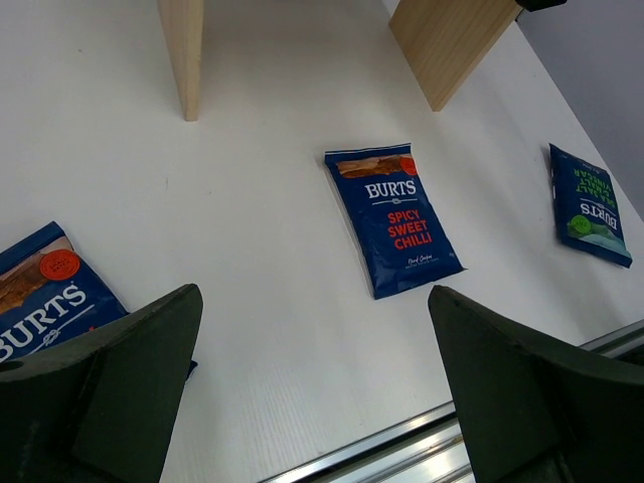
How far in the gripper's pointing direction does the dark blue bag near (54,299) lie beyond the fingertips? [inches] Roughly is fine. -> 4 in ahead.
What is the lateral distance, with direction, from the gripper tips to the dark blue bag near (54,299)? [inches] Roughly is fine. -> 9 in to the left, roughly.
